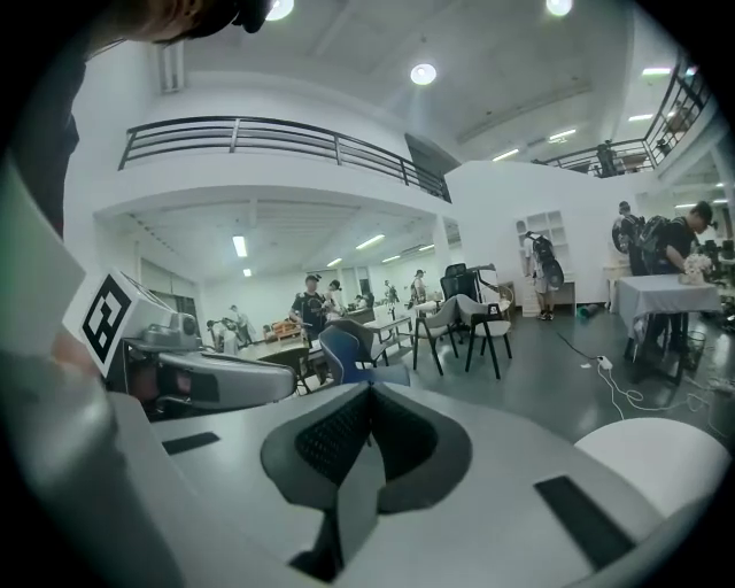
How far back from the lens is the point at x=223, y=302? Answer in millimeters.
Around 4563 millimeters.
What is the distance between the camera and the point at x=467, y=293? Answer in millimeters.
Around 2404 millimeters.
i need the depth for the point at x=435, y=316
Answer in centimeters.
Around 167.9 centimeters.
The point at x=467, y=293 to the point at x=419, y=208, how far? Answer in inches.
Around 74.8 inches.
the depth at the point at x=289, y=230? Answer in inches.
Around 132.6 inches.
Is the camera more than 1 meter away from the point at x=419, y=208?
Yes.
